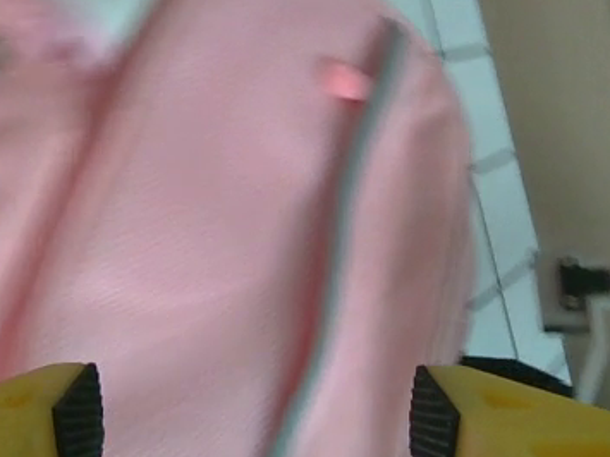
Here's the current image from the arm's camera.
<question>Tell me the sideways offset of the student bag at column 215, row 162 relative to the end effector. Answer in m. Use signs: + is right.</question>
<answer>-0.012</answer>
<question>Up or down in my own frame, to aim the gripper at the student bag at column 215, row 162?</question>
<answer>down</answer>
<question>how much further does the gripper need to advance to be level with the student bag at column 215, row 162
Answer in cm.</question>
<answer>13.4</answer>
